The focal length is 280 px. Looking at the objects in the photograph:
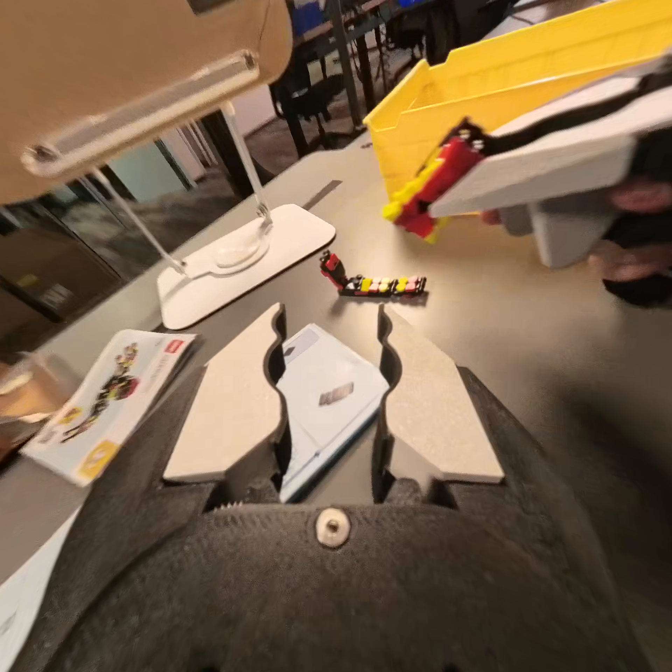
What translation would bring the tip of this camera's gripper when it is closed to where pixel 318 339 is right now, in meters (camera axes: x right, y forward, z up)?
(-0.015, 0.087, -0.018)

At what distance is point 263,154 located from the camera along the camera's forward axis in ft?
11.580

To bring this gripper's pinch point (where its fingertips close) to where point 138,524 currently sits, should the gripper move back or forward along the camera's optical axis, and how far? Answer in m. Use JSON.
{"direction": "back", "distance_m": 0.098}

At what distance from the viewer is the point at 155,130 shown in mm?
250

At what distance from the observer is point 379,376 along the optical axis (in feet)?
0.648

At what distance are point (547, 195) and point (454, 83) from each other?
0.371 m

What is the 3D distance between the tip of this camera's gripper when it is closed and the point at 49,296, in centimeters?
276.5

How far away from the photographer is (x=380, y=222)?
0.335m

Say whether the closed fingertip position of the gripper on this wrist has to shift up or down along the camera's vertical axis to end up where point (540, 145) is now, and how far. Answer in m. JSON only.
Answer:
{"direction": "up", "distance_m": 0.058}

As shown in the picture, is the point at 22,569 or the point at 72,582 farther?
the point at 22,569

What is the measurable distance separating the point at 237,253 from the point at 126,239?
343.5cm

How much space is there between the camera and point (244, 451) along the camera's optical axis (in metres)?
0.067

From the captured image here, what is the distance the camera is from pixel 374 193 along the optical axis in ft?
1.279

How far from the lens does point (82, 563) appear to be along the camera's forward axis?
49 millimetres

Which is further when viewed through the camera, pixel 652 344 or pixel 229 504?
pixel 652 344

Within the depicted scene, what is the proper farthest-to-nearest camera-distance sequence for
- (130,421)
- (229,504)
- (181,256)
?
(181,256)
(130,421)
(229,504)

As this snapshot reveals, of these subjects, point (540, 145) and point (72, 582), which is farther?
point (540, 145)

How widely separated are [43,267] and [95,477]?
2580 millimetres

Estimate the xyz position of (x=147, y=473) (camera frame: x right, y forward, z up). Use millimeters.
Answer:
(-42, 62, -30)

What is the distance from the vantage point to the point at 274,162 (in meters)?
3.169

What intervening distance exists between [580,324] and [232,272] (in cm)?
33.4

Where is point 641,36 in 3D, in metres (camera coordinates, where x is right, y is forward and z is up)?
(0.299, 0.276, 0.293)

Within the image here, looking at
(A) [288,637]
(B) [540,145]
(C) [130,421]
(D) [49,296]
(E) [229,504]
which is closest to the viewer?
(A) [288,637]

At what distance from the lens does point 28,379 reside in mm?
312

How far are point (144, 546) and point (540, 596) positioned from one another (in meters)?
0.066

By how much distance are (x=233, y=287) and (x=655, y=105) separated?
325mm

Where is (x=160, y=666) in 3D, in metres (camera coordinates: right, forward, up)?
(-0.023, 0.037, -0.043)
